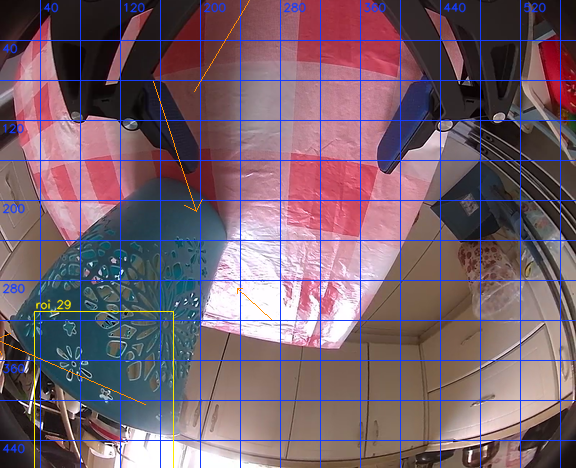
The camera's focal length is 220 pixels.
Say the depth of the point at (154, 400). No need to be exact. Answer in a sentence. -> The point at (154, 400) sits about 67 mm away.
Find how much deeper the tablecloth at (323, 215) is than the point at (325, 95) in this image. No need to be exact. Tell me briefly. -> 53 mm more distance.
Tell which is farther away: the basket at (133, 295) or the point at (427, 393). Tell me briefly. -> The point at (427, 393), by depth.
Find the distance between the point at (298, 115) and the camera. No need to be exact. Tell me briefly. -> Roughly 114 mm from the viewpoint.
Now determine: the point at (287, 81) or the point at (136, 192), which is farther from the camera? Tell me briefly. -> The point at (136, 192), by depth.
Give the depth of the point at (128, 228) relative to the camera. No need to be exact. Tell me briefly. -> About 104 mm.
